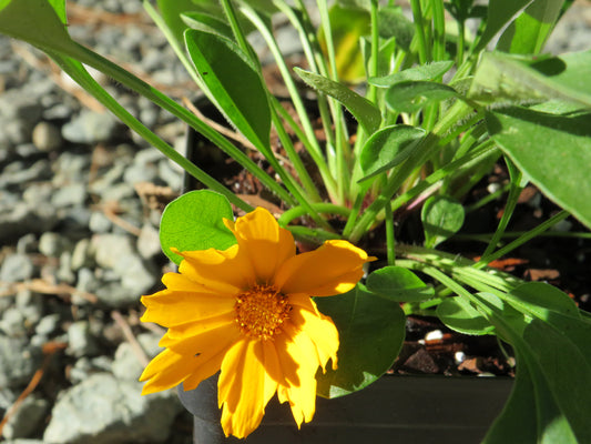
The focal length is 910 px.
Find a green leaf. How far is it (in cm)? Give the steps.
Location: (232, 83)
Opposite edges: (197, 30), (269, 148)
Size in the image = √((269 − 197)² + (148 − 30)²) = 138 px
Real size ≈ 2.6 cm
Depth = focal length × real size ÷ size in the image = 910 × 2.6 ÷ 138 = 17.1 cm
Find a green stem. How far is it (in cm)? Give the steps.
Location: (181, 114)
Opposite edges: (77, 43), (294, 201)
Size in the image = √((294 − 77)² + (201 − 43)²) = 268 px
Real size ≈ 5.0 cm
Depth = focal length × real size ÷ size in the image = 910 × 5.0 ÷ 268 = 17.0 cm
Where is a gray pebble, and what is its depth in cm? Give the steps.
Location: (90, 128)
Opposite edges: (62, 131), (118, 124)
Size in the image = √((118 − 62)² + (131 − 124)²) = 56 px
Real size ≈ 2.1 cm
Depth = focal length × real size ÷ size in the image = 910 × 2.1 ÷ 56 = 34.1 cm
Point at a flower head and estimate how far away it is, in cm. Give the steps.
Location: (251, 321)
Opposite edges: (142, 392), (344, 241)
Size in the image = √((344 − 142)² + (392 − 241)²) = 252 px
Real size ≈ 4.6 cm
Depth = focal length × real size ÷ size in the image = 910 × 4.6 ÷ 252 = 16.6 cm
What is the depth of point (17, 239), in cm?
30.3
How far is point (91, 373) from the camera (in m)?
0.272
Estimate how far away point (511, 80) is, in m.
0.133
